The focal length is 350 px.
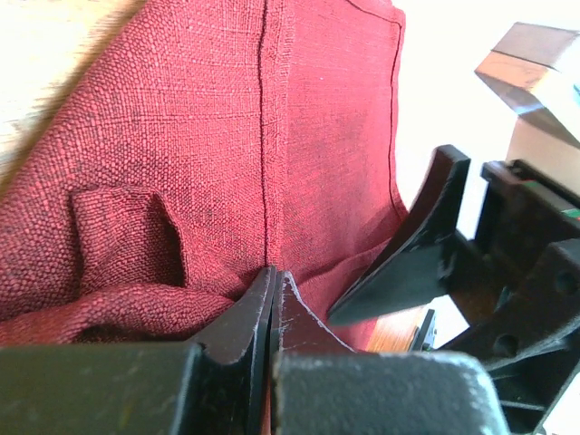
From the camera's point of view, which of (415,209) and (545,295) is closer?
(545,295)

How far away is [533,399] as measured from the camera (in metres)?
0.149

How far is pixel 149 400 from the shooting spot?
1.20 inches

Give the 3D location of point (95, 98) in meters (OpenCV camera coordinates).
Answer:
(-0.048, -0.029, 0.084)

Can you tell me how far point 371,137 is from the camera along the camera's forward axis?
237 millimetres

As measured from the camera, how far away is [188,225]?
11.1cm

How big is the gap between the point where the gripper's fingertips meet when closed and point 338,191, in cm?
7.6

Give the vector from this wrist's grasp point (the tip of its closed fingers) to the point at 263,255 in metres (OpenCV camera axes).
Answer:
(-0.005, -0.010, -0.003)

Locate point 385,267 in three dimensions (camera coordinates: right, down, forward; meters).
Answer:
(0.050, 0.026, 0.198)

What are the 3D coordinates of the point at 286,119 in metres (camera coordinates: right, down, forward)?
(-0.004, -0.043, 0.151)

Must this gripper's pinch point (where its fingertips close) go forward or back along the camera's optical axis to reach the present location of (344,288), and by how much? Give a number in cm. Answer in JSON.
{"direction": "forward", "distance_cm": 6.3}

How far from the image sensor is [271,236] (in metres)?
0.147

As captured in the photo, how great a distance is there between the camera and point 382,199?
0.273m

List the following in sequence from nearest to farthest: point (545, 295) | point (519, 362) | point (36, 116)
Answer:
1. point (36, 116)
2. point (545, 295)
3. point (519, 362)

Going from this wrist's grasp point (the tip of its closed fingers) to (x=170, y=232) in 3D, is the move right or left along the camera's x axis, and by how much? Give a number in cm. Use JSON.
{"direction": "left", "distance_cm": 2.9}

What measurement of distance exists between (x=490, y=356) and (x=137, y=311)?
0.420 feet

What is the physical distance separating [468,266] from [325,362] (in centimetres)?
18.6

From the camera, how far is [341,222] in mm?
211

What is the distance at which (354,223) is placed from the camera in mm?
228

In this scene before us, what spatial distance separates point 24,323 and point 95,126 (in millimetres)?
47

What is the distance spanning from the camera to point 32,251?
7.6 centimetres

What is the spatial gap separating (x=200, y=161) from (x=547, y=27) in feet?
0.414

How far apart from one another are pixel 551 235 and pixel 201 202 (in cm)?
13.2

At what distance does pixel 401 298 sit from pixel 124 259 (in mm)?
167

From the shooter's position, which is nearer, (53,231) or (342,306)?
(53,231)

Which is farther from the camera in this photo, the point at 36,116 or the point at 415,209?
the point at 415,209

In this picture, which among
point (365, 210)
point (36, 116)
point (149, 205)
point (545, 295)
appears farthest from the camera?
point (365, 210)
